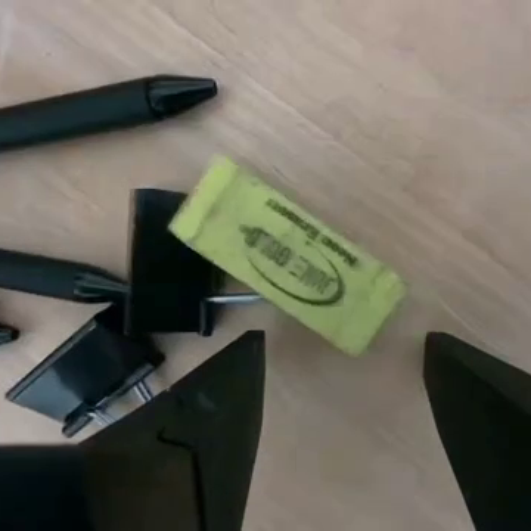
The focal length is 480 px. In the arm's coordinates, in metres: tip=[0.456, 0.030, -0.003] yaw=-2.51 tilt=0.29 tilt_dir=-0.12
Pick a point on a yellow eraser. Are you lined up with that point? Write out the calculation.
Yellow eraser: at (285, 276)
Where the gripper would land: (345, 348)
Offset right in the image ~ -0.013 m
Offset up in the image ~ 0.018 m
Image right, in the arm's axes = (cos(yaw), sin(yaw)) = (cos(-2.51), sin(-2.51)) = (-0.807, -0.590)
Image up, in the arm's axes = (-sin(yaw), cos(yaw)) = (0.590, -0.807)
Move = offset right * image right + offset up * image up = -0.013 * (-0.807, -0.590) + 0.018 * (0.590, -0.807) = (0.021, -0.007) m
Target = tip + move = (0.456, 0.030) + (0.021, -0.007) = (0.477, 0.023) m
Length of the move = sqrt(0.021**2 + (-0.007)**2) = 0.022 m
Lined up (within 0.02 m)? 0.022 >= 0.02, so no
